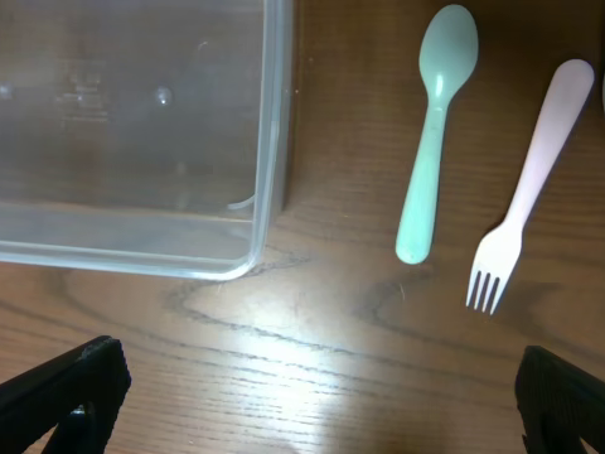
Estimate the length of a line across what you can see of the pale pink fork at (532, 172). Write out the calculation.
True size: about 16.1 cm
Opposite edges: (474, 307), (580, 61)
Apparent size = sqrt((580 - 474)^2 + (307 - 61)^2) = 268 px
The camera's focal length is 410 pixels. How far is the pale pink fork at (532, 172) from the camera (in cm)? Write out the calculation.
Distance = focal length * true size / apparent size = 410 * 16.1 / 268 = 24.6 cm
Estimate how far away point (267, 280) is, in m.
0.286
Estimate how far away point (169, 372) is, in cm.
30.6
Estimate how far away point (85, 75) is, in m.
0.277
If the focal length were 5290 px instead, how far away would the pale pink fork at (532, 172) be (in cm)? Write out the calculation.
Distance = focal length * true size / apparent size = 5290 * 16.1 / 268 = 317.8 cm
